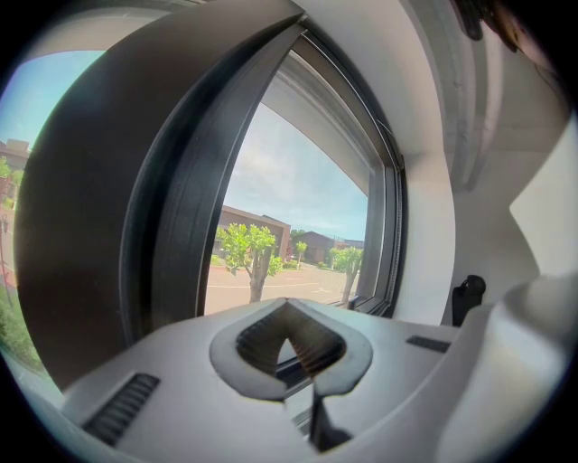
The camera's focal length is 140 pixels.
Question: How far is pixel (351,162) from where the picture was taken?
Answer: 56.4 centimetres

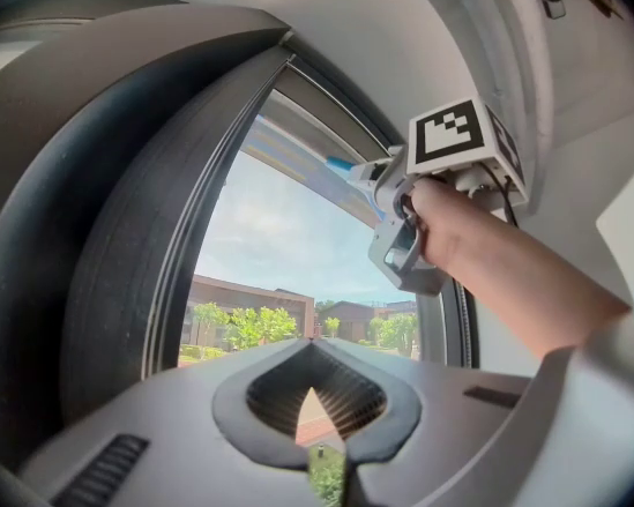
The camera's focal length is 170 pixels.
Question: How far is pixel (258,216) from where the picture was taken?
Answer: 31.4 centimetres

